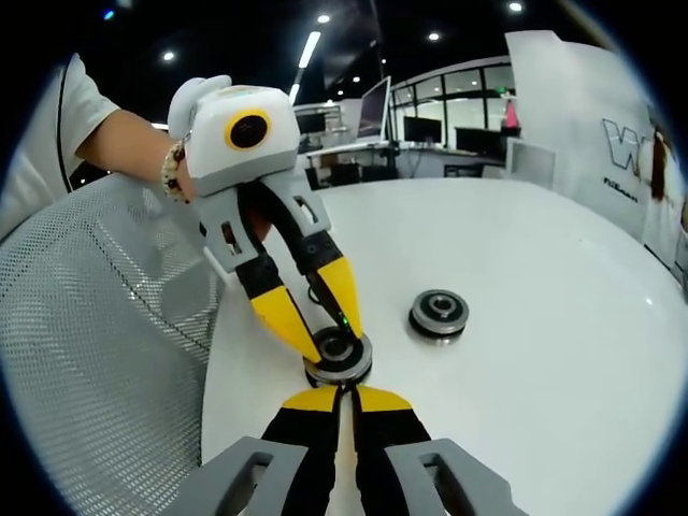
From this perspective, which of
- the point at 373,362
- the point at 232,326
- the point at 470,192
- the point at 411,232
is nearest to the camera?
the point at 373,362

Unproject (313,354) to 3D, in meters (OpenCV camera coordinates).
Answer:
(-0.018, 0.044, 0.118)

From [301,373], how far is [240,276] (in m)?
0.073

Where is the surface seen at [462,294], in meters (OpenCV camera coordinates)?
(0.105, 0.019, 0.187)

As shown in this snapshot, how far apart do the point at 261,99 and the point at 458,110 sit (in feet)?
13.531

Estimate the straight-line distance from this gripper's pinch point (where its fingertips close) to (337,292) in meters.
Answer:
0.052

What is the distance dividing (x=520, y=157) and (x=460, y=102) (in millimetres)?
2440

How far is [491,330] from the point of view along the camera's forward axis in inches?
5.81

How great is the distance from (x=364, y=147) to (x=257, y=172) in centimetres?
61.5

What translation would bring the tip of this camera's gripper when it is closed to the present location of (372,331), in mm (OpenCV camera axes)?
(15, -19, 38)

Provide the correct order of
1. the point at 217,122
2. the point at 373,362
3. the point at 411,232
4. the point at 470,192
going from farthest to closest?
the point at 470,192 → the point at 411,232 → the point at 373,362 → the point at 217,122

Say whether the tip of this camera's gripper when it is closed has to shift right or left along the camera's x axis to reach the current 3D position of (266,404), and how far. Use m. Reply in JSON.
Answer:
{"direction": "left", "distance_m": 0.054}

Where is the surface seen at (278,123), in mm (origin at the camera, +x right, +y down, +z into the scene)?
(-39, -87, 107)

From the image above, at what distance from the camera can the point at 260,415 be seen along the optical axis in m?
0.111

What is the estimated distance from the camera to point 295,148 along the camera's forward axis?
0.131 meters

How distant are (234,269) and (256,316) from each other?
8.2cm

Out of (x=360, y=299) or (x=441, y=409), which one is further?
(x=360, y=299)

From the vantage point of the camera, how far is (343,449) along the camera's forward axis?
0.093 m

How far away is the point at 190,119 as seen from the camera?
0.085 metres

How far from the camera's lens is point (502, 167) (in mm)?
1632

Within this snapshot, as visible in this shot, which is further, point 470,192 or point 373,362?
point 470,192

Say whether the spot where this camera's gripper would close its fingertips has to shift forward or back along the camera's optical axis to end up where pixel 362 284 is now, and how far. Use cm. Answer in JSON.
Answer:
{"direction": "forward", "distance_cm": 8.7}

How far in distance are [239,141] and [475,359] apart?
20.0cm

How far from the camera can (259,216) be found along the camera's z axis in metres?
0.165

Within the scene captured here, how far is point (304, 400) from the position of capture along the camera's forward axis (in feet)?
0.279

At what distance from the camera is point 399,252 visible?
0.259m

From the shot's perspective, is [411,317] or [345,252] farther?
[345,252]
